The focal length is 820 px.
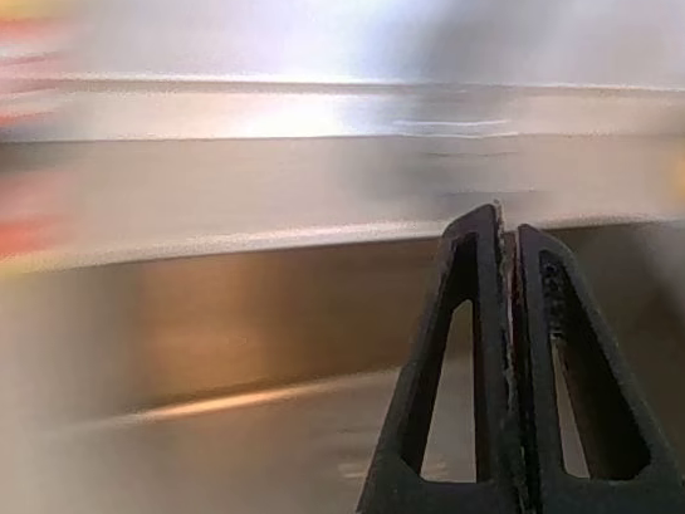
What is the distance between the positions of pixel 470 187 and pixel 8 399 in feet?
1.247

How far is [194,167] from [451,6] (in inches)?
8.59

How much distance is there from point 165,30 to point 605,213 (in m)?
0.393

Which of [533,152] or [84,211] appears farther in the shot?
[533,152]

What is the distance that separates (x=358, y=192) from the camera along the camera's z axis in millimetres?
635

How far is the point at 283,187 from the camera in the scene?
0.616m

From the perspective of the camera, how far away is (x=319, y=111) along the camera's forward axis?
0.622m

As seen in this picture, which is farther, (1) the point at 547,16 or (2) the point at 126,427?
(1) the point at 547,16

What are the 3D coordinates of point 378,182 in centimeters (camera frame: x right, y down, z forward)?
(3.1, -5.8, 64.7)

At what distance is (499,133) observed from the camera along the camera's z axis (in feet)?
2.292

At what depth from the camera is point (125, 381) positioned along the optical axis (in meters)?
0.491

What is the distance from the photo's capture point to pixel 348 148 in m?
0.657

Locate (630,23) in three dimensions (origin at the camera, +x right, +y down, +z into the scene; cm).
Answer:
(23.2, -18.8, 63.7)

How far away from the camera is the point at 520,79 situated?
65.6cm

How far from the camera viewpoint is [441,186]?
2.167ft

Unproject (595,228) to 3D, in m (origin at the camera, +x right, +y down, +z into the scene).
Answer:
(0.219, -0.025, 0.686)

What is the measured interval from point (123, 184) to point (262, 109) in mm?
112

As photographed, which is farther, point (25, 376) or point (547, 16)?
point (547, 16)

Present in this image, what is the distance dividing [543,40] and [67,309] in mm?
400

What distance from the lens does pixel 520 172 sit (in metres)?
0.699

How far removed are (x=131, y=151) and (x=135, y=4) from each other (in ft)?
0.374
